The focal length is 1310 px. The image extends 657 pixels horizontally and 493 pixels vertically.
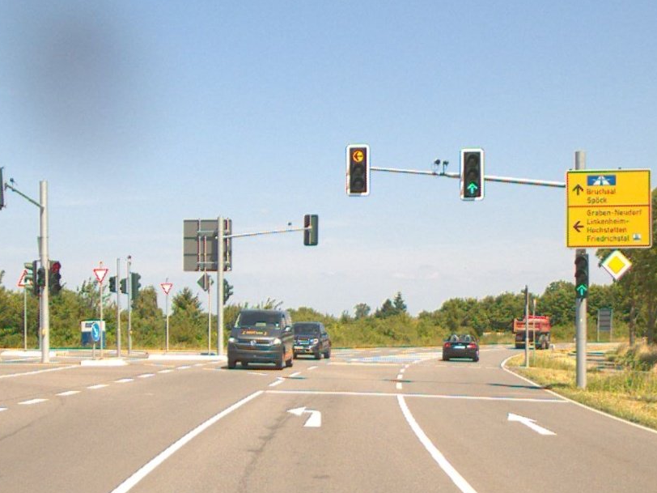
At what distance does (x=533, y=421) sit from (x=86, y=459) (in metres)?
9.77

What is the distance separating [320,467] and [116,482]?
253 centimetres

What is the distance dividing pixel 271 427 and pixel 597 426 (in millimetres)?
5696

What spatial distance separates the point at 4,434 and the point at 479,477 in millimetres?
7423

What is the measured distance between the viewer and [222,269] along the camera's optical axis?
5926 cm

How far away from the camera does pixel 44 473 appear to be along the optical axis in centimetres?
1333

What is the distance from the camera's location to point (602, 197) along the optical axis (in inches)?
1394

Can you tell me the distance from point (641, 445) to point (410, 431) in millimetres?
3265

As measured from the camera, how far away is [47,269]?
45.5 m

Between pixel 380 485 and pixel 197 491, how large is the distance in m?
1.81

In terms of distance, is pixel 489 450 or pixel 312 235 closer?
pixel 489 450

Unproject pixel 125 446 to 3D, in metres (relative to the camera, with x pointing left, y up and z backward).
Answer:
(2.56, -2.40, -16.35)

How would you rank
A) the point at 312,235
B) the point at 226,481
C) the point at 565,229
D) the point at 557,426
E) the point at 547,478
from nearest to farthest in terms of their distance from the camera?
the point at 226,481 < the point at 547,478 < the point at 557,426 < the point at 565,229 < the point at 312,235

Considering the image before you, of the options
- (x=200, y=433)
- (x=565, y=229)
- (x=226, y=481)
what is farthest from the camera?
(x=565, y=229)

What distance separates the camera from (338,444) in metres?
16.8

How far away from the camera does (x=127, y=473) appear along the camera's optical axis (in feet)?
44.2

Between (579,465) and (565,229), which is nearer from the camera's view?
(579,465)

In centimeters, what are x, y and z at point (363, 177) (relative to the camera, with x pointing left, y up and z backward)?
(-97, 179, -3590)

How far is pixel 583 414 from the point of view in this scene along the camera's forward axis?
24983 millimetres

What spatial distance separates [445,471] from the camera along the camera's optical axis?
14.0 meters

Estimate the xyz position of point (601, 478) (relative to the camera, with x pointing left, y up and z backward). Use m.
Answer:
(-2.88, -2.33, -13.68)

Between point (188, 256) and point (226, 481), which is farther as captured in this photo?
point (188, 256)

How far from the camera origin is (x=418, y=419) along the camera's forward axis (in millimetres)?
21881
